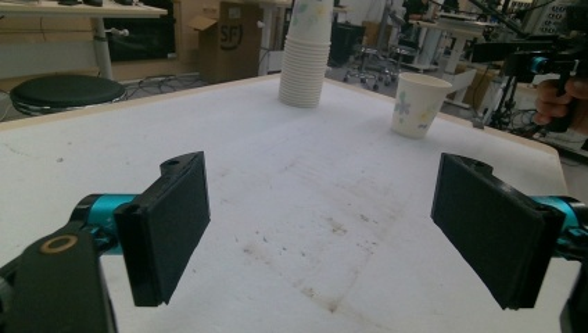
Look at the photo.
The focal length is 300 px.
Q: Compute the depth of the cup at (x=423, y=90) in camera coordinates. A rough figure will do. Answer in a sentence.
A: The depth is 0.40 meters.
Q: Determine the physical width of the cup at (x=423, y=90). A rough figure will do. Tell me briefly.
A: About 0.06 meters.
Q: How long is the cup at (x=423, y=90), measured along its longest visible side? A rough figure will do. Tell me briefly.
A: Roughly 0.10 meters.
